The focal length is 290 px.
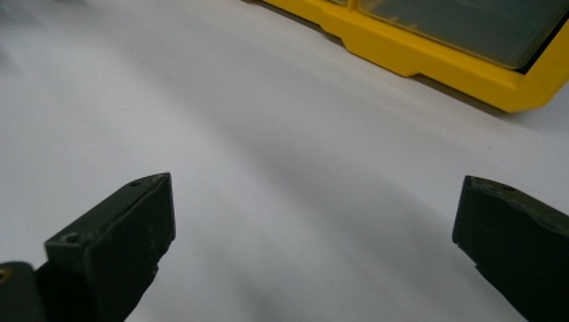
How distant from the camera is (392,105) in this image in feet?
0.621

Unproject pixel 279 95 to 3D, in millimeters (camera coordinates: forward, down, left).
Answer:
(197, -44, 3)

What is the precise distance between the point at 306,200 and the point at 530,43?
0.152 metres

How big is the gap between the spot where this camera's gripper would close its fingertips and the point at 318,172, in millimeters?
47

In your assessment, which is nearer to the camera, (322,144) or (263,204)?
(263,204)

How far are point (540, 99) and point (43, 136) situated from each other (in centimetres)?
29.0

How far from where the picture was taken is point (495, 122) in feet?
0.584

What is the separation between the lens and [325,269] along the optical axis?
12.7 centimetres

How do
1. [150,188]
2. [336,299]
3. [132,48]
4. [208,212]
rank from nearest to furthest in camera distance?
[150,188] → [336,299] → [208,212] → [132,48]

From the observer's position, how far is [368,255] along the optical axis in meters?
0.130

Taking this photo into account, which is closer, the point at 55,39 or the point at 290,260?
the point at 290,260

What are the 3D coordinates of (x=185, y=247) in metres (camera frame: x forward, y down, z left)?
(0.134, 0.040, 0.045)

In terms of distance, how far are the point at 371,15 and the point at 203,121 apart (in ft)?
0.470

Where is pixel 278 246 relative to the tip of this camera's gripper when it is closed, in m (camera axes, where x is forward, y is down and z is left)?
(0.021, 0.033, 0.011)

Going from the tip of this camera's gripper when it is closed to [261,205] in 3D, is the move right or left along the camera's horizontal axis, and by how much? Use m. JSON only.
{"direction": "left", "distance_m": 0.020}

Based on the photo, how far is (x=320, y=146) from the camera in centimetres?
16.9

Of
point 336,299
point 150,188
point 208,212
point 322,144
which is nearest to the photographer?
point 150,188

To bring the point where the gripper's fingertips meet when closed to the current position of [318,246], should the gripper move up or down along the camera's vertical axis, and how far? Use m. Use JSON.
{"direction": "down", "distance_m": 0.032}

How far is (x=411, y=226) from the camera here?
13.8cm

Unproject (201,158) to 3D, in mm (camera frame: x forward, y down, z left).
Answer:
(165, -1, 46)

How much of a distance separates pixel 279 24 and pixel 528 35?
6.86 inches

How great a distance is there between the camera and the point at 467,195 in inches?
3.22

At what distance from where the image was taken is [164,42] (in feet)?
0.788

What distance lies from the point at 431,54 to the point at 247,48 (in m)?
0.133

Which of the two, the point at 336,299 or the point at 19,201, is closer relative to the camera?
the point at 336,299

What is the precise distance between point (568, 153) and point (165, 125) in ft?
0.770

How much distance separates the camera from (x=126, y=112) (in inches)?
7.47
